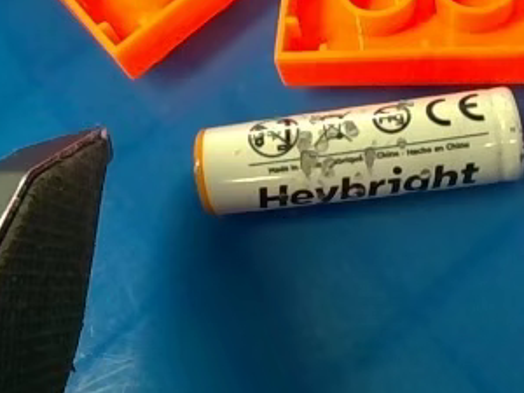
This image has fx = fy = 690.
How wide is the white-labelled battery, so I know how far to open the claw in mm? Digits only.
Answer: 14
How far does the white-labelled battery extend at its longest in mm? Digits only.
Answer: 48
